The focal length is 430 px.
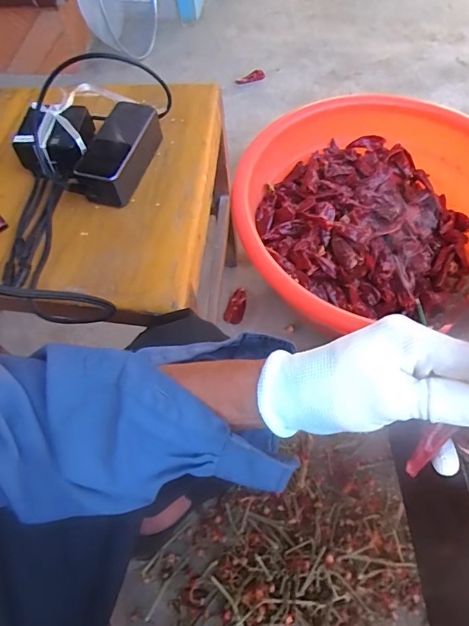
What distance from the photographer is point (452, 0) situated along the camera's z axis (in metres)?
1.401

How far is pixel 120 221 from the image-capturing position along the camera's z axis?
1.659 feet

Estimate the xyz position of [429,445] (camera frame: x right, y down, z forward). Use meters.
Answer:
(0.120, 0.080, 0.265)

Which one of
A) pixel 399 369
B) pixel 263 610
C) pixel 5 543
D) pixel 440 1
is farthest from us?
pixel 440 1

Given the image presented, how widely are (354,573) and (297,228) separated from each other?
579mm

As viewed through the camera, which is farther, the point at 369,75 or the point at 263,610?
the point at 369,75

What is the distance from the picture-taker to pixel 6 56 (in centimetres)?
130.4

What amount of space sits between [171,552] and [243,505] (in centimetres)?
13.3

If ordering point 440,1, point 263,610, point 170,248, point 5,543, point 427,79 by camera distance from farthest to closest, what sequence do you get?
point 440,1 → point 427,79 → point 263,610 → point 170,248 → point 5,543

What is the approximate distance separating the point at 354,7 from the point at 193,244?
1404 mm

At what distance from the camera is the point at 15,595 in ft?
1.197

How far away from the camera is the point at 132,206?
20.25 inches

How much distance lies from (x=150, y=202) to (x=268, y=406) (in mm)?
331

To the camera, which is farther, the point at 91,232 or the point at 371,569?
the point at 371,569

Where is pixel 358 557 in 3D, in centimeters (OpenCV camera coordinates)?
(19.6, 38.1, 69.7)

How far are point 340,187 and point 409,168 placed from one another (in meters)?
0.210

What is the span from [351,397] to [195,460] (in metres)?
0.139

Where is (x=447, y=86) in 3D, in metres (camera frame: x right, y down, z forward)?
(0.650, -0.693, 1.240)

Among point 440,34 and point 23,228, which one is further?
point 440,34

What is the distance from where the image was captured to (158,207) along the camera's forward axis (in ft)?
1.673

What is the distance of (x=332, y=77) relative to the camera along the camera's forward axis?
1.281 metres

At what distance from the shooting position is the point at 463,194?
3.109ft

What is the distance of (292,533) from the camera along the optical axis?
0.713m
